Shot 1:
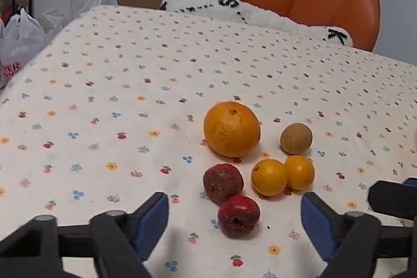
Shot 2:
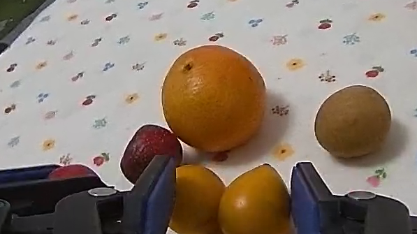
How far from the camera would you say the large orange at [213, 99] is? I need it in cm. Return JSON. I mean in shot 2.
{"estimate_cm": 19.1}

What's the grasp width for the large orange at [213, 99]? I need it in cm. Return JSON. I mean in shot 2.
{"estimate_cm": 4.1}

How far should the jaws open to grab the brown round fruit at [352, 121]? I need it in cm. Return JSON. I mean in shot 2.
{"estimate_cm": 2.7}

